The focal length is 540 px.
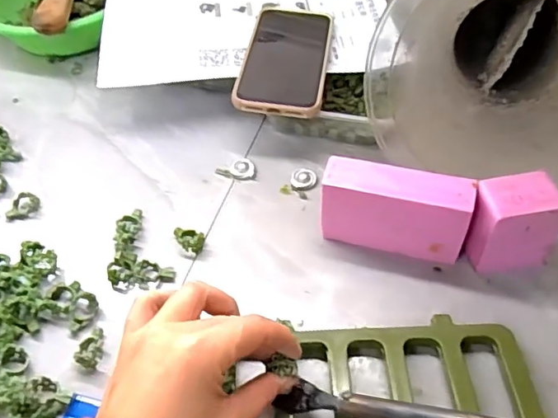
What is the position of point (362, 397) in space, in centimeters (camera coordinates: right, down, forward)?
(4.9, 11.1, 32.2)

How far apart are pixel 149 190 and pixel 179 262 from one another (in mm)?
88

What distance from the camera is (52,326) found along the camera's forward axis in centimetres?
40.9

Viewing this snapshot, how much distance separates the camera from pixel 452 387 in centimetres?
35.5

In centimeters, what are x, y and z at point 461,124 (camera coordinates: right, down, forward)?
(16.0, -7.5, 47.8)

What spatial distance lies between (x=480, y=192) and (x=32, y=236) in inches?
14.56

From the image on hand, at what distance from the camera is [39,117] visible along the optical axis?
0.567 m

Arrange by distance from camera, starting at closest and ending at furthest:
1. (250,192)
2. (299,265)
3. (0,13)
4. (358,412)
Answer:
(358,412)
(299,265)
(250,192)
(0,13)

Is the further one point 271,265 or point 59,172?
point 59,172

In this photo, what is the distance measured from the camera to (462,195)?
389mm

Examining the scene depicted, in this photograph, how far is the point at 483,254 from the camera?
40.5 centimetres

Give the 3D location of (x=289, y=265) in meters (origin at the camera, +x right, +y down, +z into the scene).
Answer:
(0.009, 0.046, 0.440)

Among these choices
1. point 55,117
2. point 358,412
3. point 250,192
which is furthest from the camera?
point 55,117

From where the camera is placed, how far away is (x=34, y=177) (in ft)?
1.685

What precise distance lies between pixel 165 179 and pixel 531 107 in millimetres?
335

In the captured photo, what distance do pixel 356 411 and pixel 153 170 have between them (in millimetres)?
296

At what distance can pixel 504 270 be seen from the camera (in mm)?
421

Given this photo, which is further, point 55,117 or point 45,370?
point 55,117

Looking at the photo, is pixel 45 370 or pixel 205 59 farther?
pixel 205 59

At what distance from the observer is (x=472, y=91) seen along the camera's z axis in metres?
0.504

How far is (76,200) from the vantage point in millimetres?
492

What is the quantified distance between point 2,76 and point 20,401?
1.298 ft

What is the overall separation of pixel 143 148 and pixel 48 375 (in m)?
0.235
